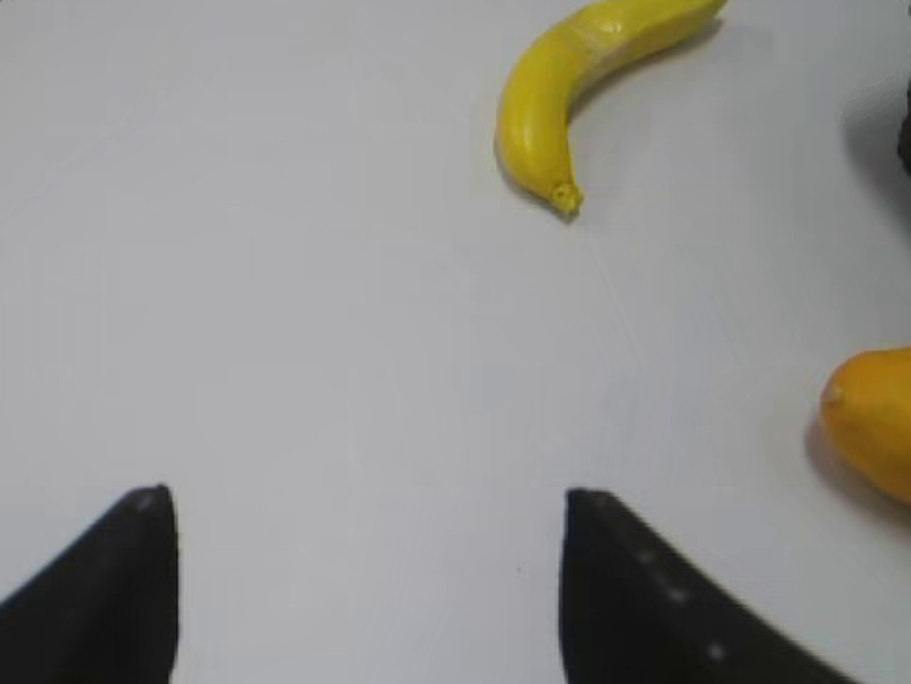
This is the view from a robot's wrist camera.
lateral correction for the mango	Right: 7 inches
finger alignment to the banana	Right: 5 inches; up: 1 inch
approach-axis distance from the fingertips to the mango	7 inches
